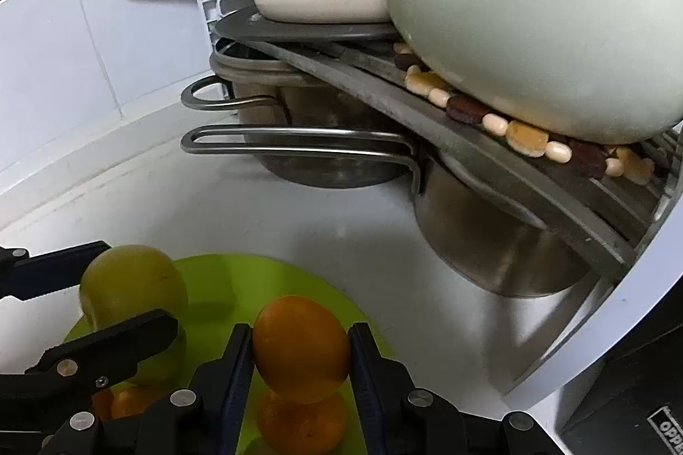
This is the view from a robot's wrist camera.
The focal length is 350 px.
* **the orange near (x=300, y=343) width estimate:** 3.1 cm
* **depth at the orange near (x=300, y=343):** 10.2 cm
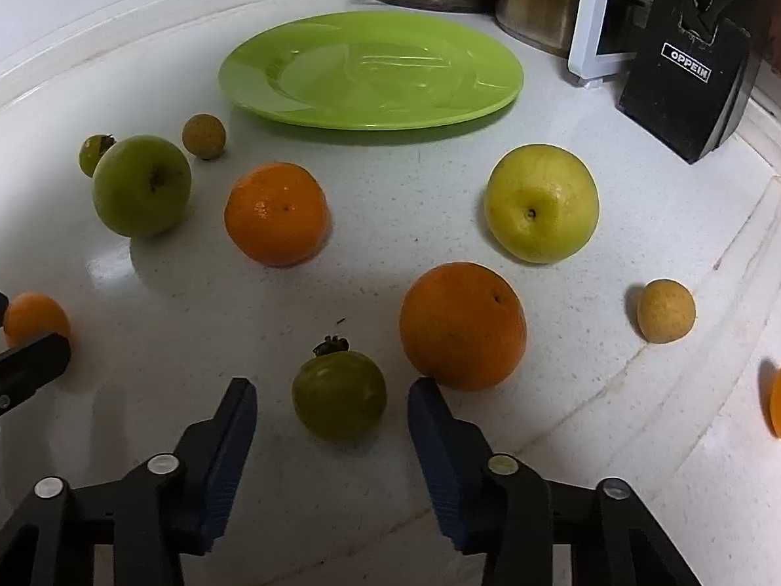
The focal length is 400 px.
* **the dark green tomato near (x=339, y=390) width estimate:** 2.7 cm
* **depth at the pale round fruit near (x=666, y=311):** 11.8 cm
